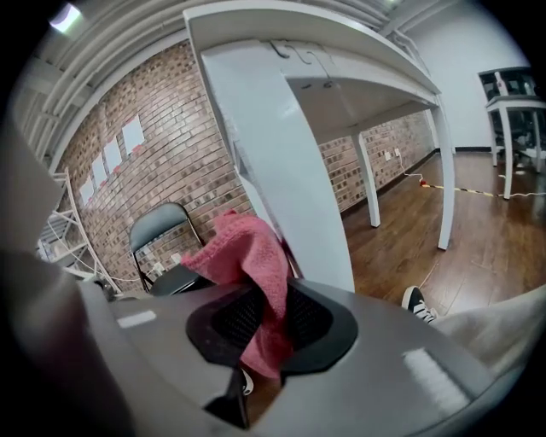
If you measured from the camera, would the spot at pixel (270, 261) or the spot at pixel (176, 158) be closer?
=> spot at pixel (270, 261)
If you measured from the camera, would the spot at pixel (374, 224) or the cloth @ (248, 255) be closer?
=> cloth @ (248, 255)
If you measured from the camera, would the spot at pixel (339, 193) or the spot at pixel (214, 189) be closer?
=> spot at pixel (214, 189)
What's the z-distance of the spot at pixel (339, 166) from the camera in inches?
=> 40.6
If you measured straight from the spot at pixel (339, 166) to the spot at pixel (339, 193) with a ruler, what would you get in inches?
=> 9.2
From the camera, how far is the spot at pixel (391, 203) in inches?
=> 38.8
